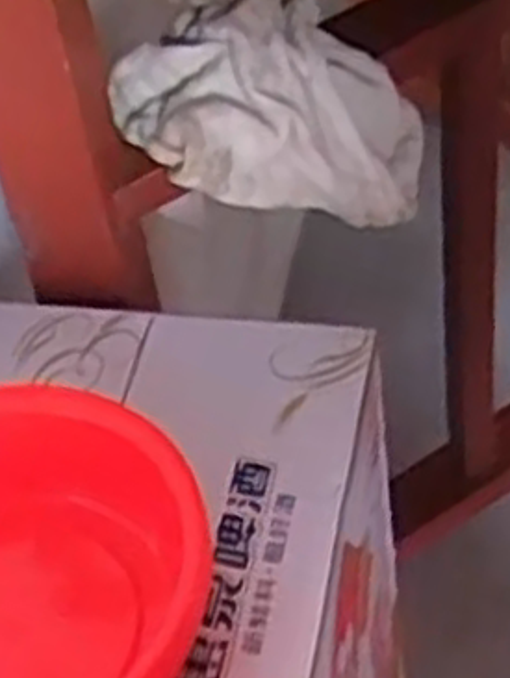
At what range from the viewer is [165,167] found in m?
0.623

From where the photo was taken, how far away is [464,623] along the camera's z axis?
112.7 centimetres

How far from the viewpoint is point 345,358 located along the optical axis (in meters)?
0.597

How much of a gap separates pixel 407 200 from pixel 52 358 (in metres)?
0.206

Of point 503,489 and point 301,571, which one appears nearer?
point 301,571

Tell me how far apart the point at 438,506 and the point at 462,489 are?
0.027 meters

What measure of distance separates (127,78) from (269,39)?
0.084 metres

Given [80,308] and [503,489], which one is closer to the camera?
[80,308]

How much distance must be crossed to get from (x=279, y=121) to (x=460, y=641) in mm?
633

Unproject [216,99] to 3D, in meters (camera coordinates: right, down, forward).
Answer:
(-0.020, -0.122, 0.633)

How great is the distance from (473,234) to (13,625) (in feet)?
1.787

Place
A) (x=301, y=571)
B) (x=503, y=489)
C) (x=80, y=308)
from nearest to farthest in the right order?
(x=301, y=571) < (x=80, y=308) < (x=503, y=489)

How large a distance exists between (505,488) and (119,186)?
56.7 centimetres

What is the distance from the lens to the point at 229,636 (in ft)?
1.655

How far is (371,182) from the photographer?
0.644 m

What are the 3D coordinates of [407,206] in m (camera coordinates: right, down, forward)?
(0.081, -0.071, 0.669)

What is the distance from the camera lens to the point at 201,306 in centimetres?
108.3

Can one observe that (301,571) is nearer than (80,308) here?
Yes

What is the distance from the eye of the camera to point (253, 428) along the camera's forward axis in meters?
0.572

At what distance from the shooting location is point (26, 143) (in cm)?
59.6

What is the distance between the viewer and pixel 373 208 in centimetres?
66.2

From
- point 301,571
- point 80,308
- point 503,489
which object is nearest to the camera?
point 301,571

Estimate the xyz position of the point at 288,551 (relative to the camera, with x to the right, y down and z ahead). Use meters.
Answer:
(0.014, 0.088, 0.530)
